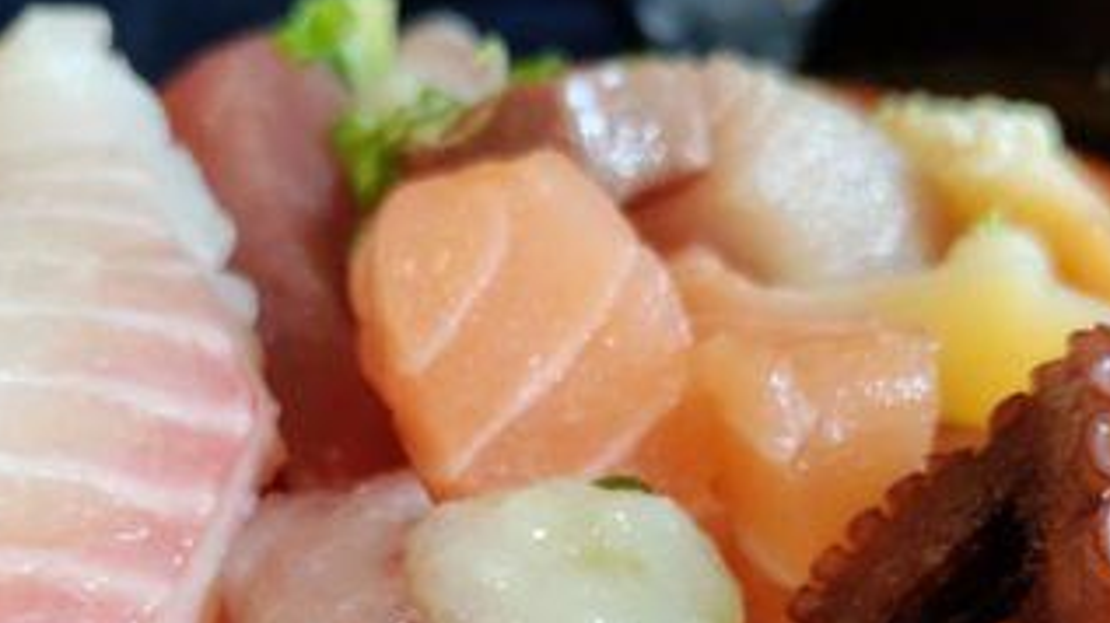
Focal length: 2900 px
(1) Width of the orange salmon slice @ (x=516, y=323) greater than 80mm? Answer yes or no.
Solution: No.
